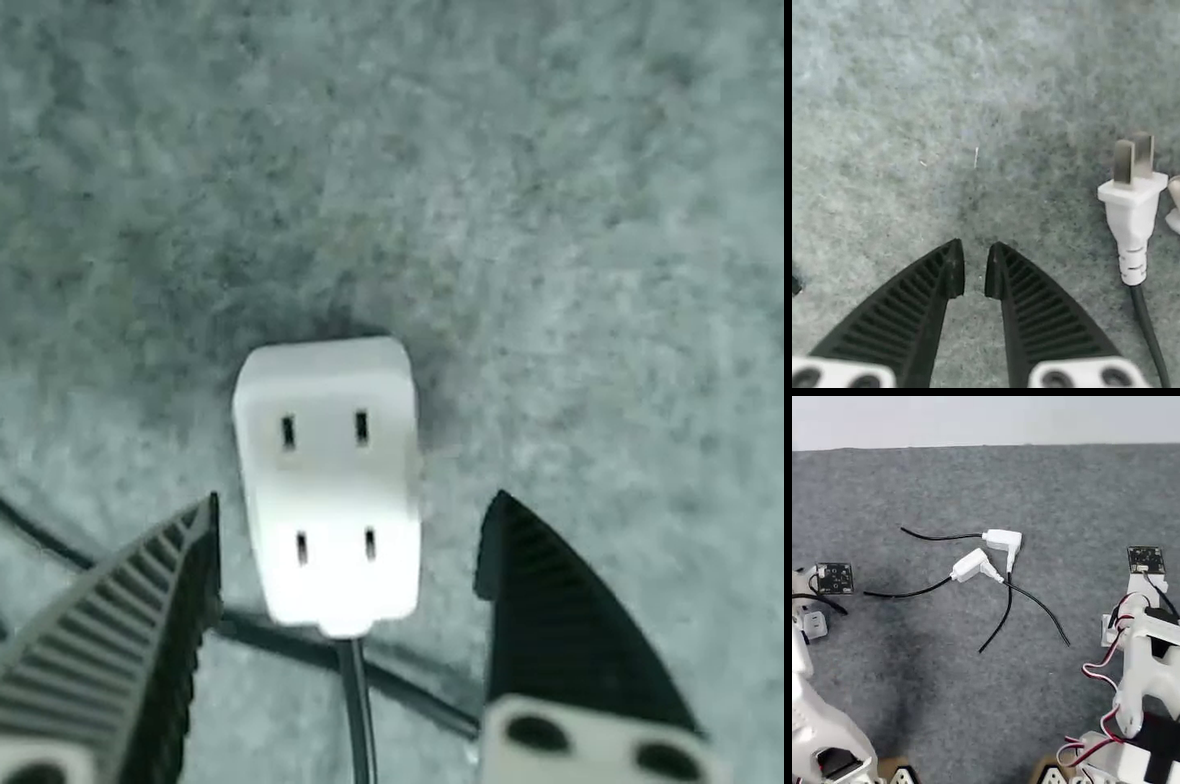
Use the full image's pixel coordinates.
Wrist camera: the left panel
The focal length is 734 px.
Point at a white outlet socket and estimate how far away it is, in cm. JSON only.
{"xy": [327, 481], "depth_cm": 12.1}
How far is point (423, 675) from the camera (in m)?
0.164
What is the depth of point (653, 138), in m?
0.114
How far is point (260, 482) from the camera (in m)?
0.123
